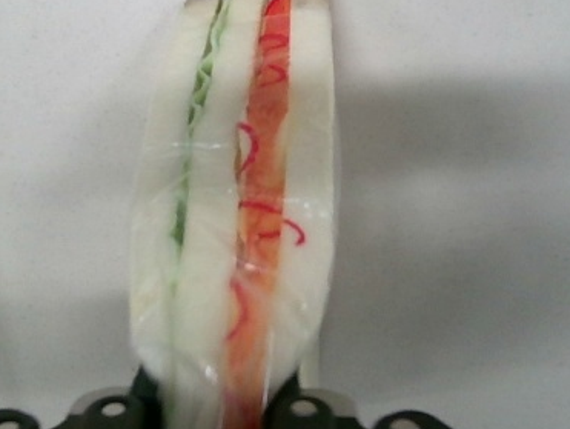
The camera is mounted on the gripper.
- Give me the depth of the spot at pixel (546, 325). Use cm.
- I'd say 22.6 centimetres.
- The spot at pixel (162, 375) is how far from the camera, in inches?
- About 5.0 inches from the camera.
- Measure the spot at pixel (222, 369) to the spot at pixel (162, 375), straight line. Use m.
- About 0.014 metres apart.
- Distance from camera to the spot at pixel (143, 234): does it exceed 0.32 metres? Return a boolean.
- False
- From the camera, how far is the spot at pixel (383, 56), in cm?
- Roughly 19.4 centimetres from the viewpoint.
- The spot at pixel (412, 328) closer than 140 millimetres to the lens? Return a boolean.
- False
